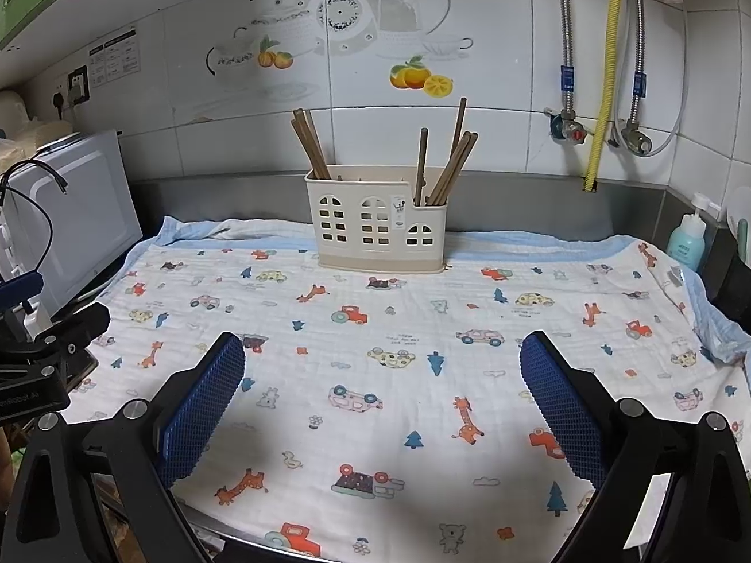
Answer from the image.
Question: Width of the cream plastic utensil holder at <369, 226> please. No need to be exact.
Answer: 19cm

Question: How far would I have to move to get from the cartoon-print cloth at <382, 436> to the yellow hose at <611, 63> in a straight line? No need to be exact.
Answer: 59cm

